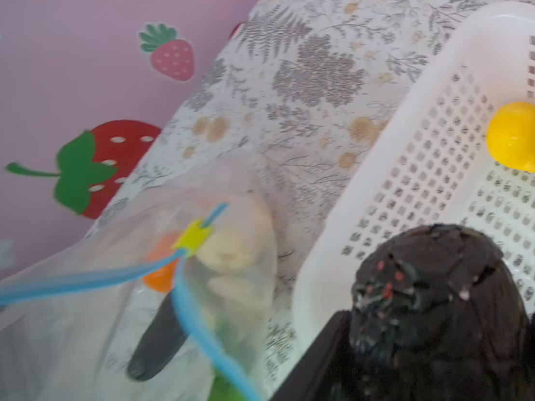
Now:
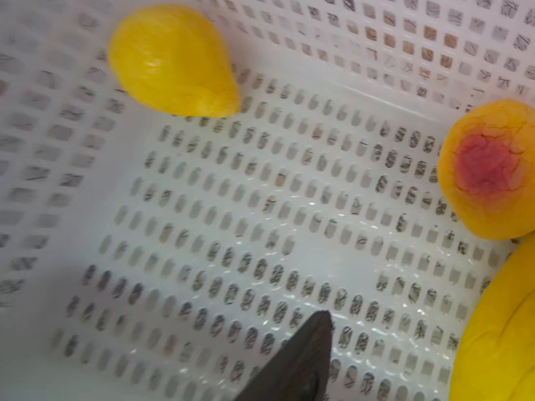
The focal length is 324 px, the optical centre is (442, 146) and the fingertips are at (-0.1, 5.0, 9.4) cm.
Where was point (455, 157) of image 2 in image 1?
out of view
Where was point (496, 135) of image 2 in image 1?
out of view
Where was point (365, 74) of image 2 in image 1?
out of view
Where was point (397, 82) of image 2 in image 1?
out of view
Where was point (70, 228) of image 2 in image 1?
[441, 223]
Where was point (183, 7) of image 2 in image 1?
[529, 103]
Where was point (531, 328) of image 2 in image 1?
out of view
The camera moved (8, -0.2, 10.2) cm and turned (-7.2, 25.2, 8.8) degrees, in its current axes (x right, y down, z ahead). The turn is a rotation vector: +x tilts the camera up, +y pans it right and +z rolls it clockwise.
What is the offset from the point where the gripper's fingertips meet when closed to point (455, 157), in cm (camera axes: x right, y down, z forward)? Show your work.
Match in image 1: out of view, so can't triangulate
Depth by eye ≈ 14.9 cm
Right of the camera = (x - centre x) * depth / focal length = (455 - 442) * 14.9 / 324 = 0.6 cm
Down from the camera = (y - centre y) * depth / focal length = (157 - 146) * 14.9 / 324 = 0.5 cm
Offset = (right, down, depth) - fingertips = (0.6, 0.5, 14.9) - (-0.1, 5.0, 9.4) = (0.7, -4.5, 5.5) cm
If I closed now, would that point be between the fingertips? no
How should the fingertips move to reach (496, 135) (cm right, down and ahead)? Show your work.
Match in image 1: out of view, so can't triangulate
Depth by eye ≈ 14.4 cm
Right of the camera = (x - centre x) * depth / focal length = (496 - 442) * 14.4 / 324 = 2.4 cm
Down from the camera = (y - centre y) * depth / focal length = (135 - 146) * 14.4 / 324 = -0.5 cm
Offset = (right, down, depth) - fingertips = (2.4, -0.5, 14.4) - (-0.1, 5.0, 9.4) = (2.5, -5.5, 5.0) cm
If I closed now, would that point be between the fingertips? no
